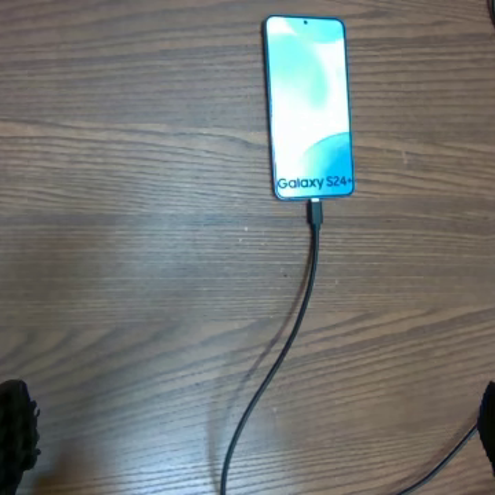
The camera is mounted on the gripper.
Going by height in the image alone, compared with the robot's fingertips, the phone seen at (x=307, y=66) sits higher.
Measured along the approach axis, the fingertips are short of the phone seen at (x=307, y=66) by 35 cm.
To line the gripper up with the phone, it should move 5 cm to the right and 4 cm up.
